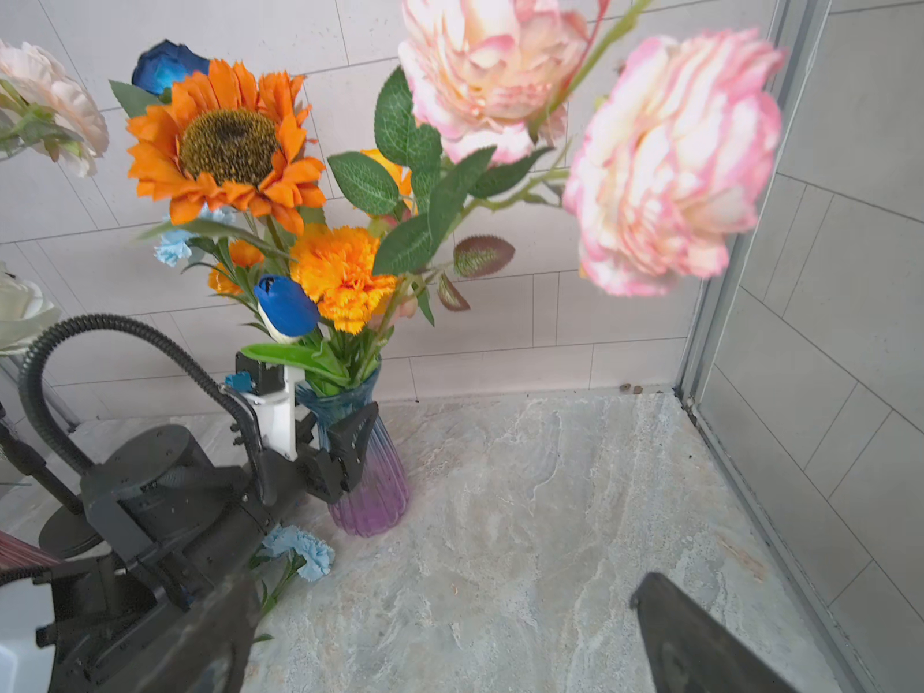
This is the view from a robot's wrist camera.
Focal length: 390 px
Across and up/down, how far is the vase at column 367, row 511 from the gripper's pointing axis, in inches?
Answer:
left 4 in, down 11 in
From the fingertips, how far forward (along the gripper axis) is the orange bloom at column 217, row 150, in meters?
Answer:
approximately 0.16 m
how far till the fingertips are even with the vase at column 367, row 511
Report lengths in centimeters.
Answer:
approximately 28 cm
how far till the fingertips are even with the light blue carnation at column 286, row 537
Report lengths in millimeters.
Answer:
approximately 263 mm
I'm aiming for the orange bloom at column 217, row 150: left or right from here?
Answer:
left
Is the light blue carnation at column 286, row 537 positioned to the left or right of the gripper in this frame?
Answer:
left
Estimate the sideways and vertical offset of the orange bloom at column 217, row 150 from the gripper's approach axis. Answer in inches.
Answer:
left 5 in, up 4 in
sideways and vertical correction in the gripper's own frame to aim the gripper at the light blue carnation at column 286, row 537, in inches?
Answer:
left 8 in, down 12 in
